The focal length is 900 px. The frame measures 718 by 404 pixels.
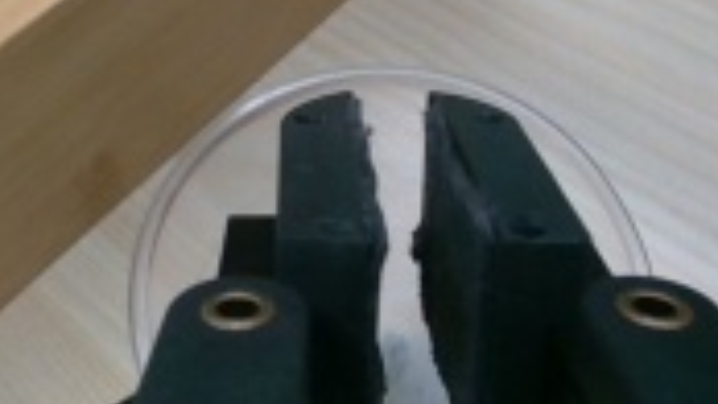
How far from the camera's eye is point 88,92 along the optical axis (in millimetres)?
199

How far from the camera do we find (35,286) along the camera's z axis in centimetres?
22.5

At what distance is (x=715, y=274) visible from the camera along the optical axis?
0.23 metres

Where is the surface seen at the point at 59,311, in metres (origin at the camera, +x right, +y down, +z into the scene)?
(-0.074, 0.027, 0.222)

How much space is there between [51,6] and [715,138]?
0.570 ft

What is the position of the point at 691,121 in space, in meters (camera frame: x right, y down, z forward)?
(0.090, -0.022, 0.248)

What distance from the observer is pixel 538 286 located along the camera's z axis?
7.6cm

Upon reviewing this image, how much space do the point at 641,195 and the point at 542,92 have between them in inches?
1.58

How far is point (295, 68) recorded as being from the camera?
10.20 inches

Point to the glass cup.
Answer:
(191,212)

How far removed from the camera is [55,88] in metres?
0.19

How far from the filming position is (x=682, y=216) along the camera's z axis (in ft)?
0.77

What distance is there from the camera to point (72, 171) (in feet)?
0.69

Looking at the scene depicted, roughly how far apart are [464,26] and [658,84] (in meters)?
0.06
